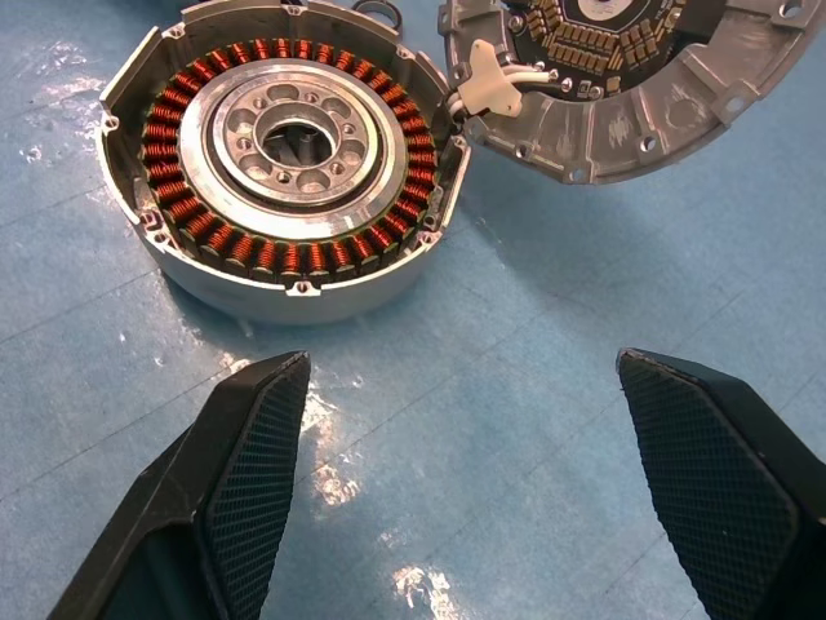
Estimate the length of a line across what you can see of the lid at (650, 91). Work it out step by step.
Physical span ≈ 7.7 cm
Endpoints: (456, 91), (769, 91)
Apparent span = 769 - 456 = 313 px
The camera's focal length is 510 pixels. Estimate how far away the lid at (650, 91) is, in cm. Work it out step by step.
Distance = focal length · physical span / apparent span = 510 · 7.7 / 313 = 12.5 cm
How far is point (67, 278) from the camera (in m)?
0.148
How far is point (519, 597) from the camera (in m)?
0.144
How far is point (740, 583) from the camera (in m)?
0.066
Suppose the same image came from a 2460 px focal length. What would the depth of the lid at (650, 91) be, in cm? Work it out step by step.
Distance = focal length · physical span / apparent span = 2460 · 7.7 / 313 = 60.5 cm
